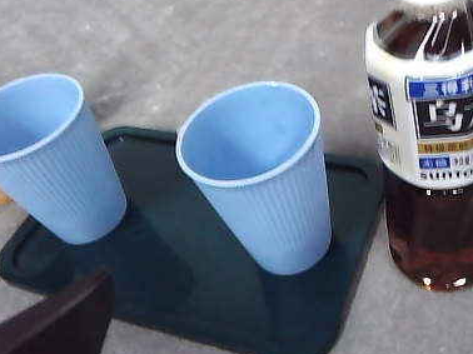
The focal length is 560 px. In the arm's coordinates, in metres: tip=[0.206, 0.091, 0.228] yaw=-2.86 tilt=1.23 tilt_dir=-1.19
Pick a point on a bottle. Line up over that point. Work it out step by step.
Bottle: at (436, 54)
Spot straight below the gripper: below the image
Offset right in the image ≈ 0.045 m
Offset up in the image ≈ 0.120 m
Image right, in the arm's axes = (cos(yaw), sin(yaw)) = (cos(-2.86), sin(-2.86)) = (-0.961, -0.278)
Image up, in the arm's axes = (-sin(yaw), cos(yaw)) = (0.278, -0.961)
Move = offset right × image right + offset up × image up = 0.045 × (-0.961, -0.278) + 0.120 × (0.278, -0.961) = (-0.010, -0.128) m
Target = tip + move = (0.206, 0.091) + (-0.010, -0.128) = (0.196, -0.037) m
Distance to move = √((-0.010)² + (-0.128)²) = 0.128 m
Already lined up (within 0.02 m)? 0.128 ≥ 0.02, so no
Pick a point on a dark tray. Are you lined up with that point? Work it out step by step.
Dark tray: at (188, 282)
Spot straight below the gripper: below the image
Offset right in the image ≈ -0.128 m
Offset up in the image ≈ 0.150 m
Image right, in the arm's axes = (cos(yaw), sin(yaw)) = (cos(-2.86), sin(-2.86)) = (-0.961, -0.278)
Image up, in the arm's axes = (-sin(yaw), cos(yaw)) = (0.278, -0.961)
Move = offset right × image right + offset up × image up = -0.128 × (-0.961, -0.278) + 0.150 × (0.278, -0.961) = (0.165, -0.109) m
Target = tip + move = (0.206, 0.091) + (0.165, -0.109) = (0.371, -0.018) m
Distance to move = √(0.165² + (-0.109)²) = 0.198 m
Lined up (within 0.02 m)? 0.198 ≥ 0.02, so no
